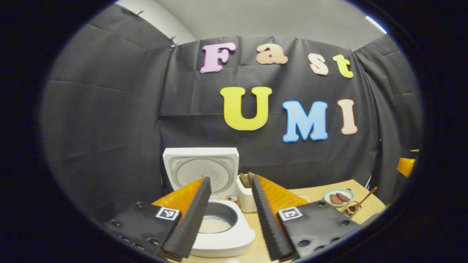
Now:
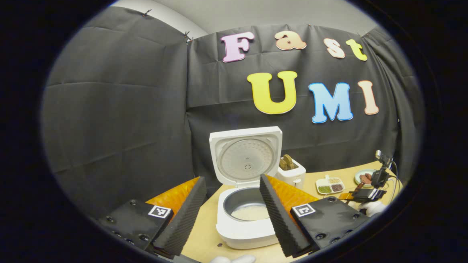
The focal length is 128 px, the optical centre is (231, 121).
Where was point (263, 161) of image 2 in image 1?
[219, 180]
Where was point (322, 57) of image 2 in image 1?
[303, 73]
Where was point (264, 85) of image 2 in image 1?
[237, 100]
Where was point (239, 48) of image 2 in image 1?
[218, 59]
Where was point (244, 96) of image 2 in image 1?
[215, 110]
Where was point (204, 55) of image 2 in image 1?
[184, 63]
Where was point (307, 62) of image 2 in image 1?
[285, 78]
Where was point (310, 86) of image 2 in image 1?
[284, 104]
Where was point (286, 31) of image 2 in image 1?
[270, 44]
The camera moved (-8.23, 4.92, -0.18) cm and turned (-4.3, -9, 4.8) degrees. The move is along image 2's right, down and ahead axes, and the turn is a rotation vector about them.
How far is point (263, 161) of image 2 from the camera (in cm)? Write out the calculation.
Same point in image 1: (219, 180)
Lens distortion: too large to triangulate
Depth ≈ 48.2 cm
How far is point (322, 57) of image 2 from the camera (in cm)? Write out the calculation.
Same point in image 1: (303, 73)
Lens distortion: too large to triangulate
Depth ≈ 72.5 cm
